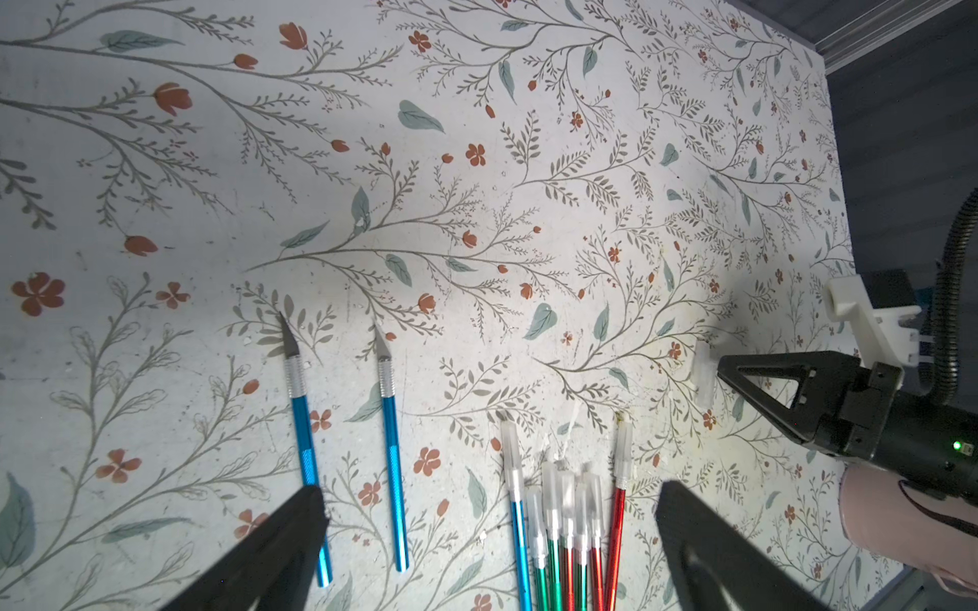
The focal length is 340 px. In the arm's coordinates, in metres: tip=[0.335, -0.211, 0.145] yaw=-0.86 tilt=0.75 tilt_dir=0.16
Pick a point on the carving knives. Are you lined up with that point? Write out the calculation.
Carving knives: at (394, 465)
Spot straight below the gripper: (398, 426)
Gap right in the image ≈ -0.001 m
Gap up in the image ≈ -0.021 m
Image right, in the arm's axes = (cos(yaw), sin(yaw)) = (cos(-0.86), sin(-0.86)) = (0.652, -0.758)
Image up, in the arm's axes = (-sin(yaw), cos(yaw)) = (0.758, 0.652)
Move = gap right × image right + gap up × image up = -0.001 × (0.652, -0.758) + (-0.021) × (0.758, 0.652) = (-0.017, -0.013) m
Target = tip + move = (0.335, -0.211) + (-0.017, -0.013) = (0.318, -0.224) m
Distance to move = √((-0.017)² + (-0.013)²) = 0.021 m
Lined up (within 0.02 m)? 0.021 ≥ 0.02, so no
